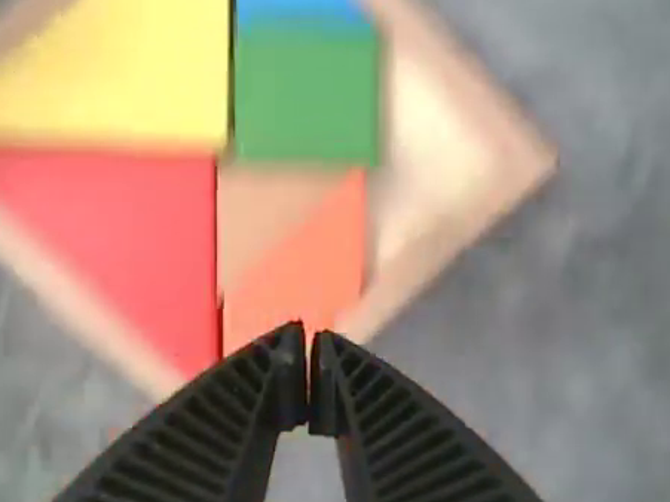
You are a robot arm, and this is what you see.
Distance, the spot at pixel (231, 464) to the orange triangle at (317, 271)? 8.6 centimeters
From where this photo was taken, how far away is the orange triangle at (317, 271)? 17.4 centimeters
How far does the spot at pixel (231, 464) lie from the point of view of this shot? 9.3 centimeters
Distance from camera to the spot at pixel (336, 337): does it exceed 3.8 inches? Yes
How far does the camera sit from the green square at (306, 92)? 16.6 centimeters
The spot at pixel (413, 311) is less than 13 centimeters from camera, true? No
